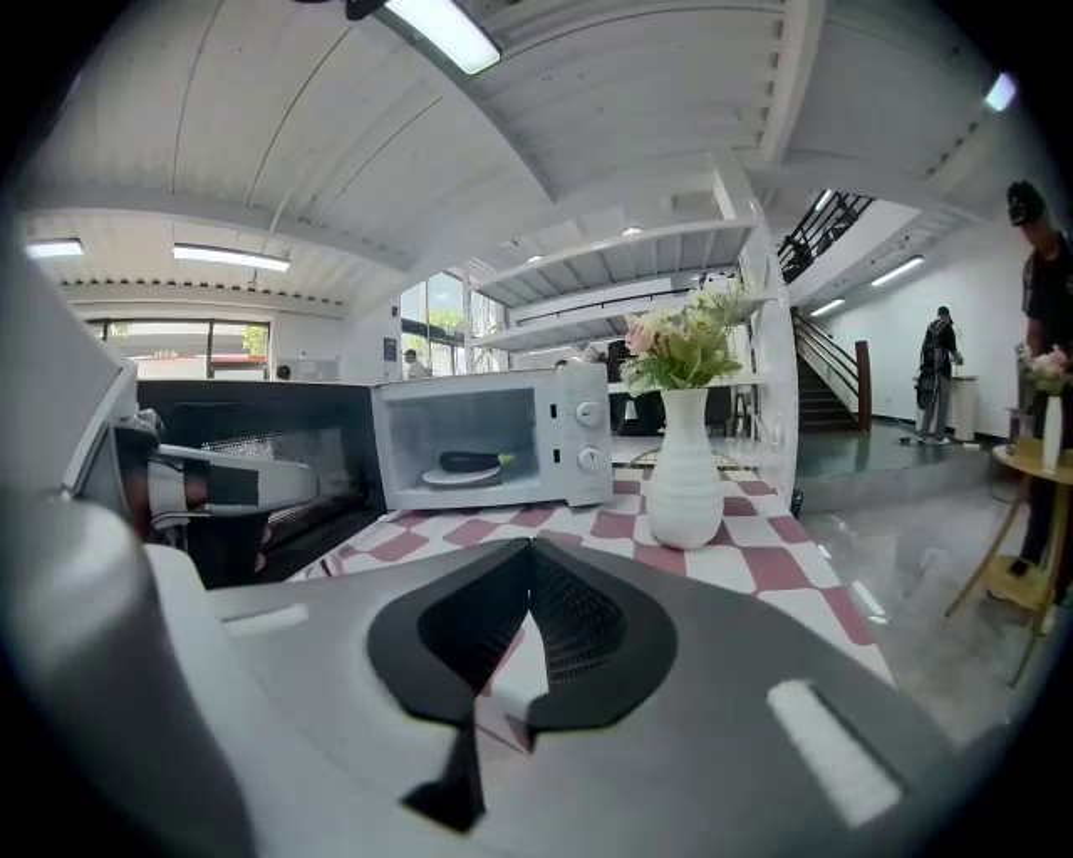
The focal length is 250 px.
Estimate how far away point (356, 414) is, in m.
0.363
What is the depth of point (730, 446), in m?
1.396
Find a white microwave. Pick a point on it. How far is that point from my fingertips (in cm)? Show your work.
Where the fingertips would meet: at (520, 537), depth ≈ 10.7 cm
White microwave: at (523, 436), depth ≈ 50.7 cm
Forward = object depth - fingertip depth = 50.7 - 10.7 = 40.0 cm
Right of the fingertips ≈ -1.7 cm
Down from the fingertips ≈ -1.6 cm
Distance = sqrt(forward^2 + right^2 + down^2) = sqrt(40.0^2 + (-1.7)^2 + (-1.6)^2) = 40.1 cm
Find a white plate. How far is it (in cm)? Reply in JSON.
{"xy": [438, 478], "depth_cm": 45.9}
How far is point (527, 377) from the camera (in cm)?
42.5
